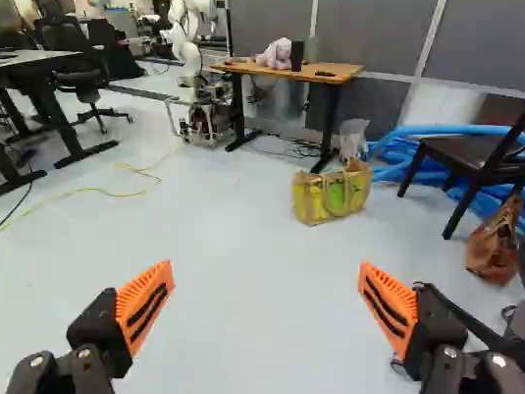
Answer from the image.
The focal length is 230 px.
Query: The bag @ (x=325, y=197) or the plush toy, which is larger in reality?
Result: bag
Query: With the plush toy as the fixed target, is the bag @ (x=325, y=197) moved down or up in the image?
Result: up
Query: Assuming the black cylindrical cup stays put, should the bag @ (x=325, y=197) be carried down or up in the picture to reach it?
Result: up
